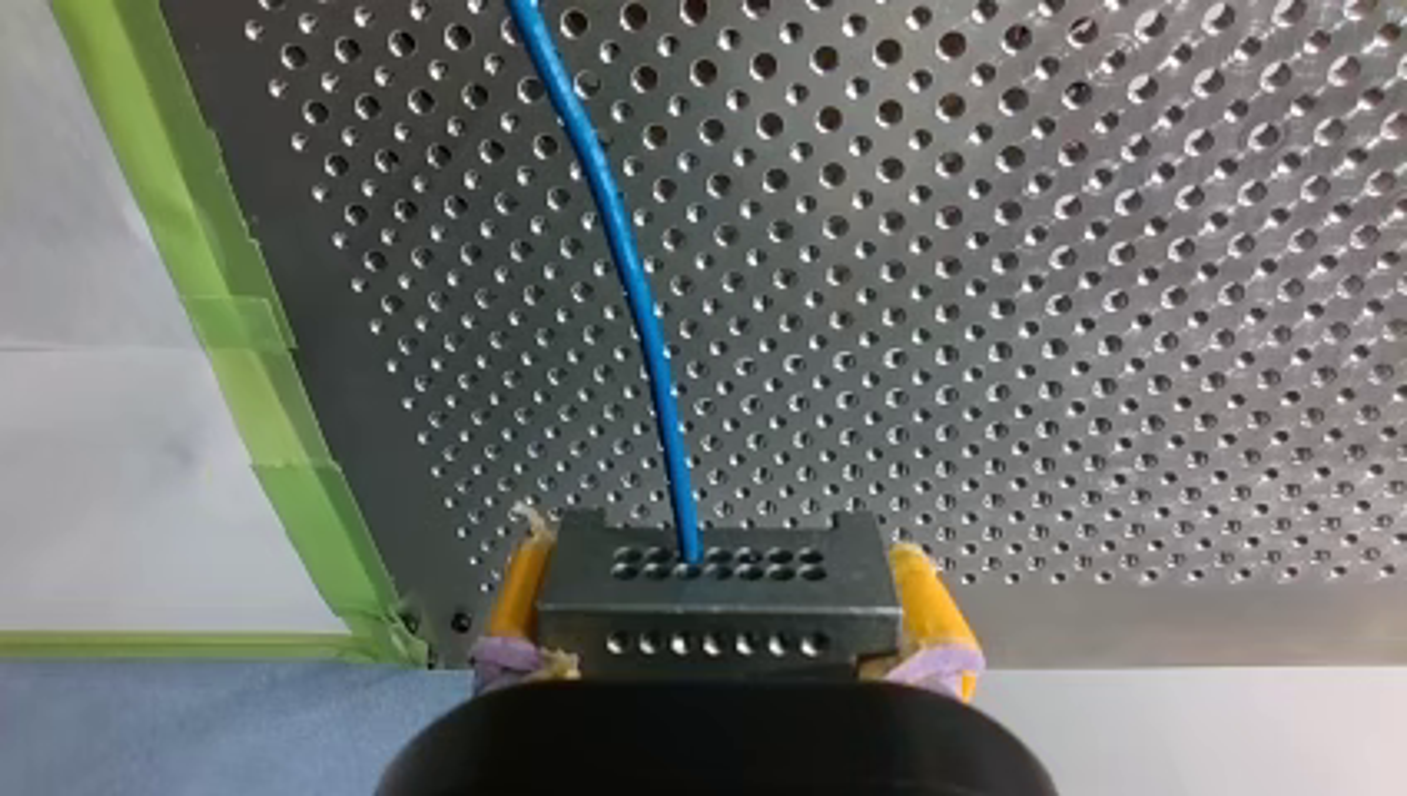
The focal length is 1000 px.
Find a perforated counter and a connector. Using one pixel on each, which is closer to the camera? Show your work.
Perforated counter: at (1076, 250), depth: about 36.1 cm
Connector: at (715, 615), depth: about 11.2 cm
Compare the depths: 11.2 < 36.1
Closer to the camera: connector
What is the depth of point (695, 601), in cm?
11.2
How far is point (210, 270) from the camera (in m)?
0.41
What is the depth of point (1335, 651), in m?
0.48
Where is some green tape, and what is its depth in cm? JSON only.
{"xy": [200, 283], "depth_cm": 41.1}
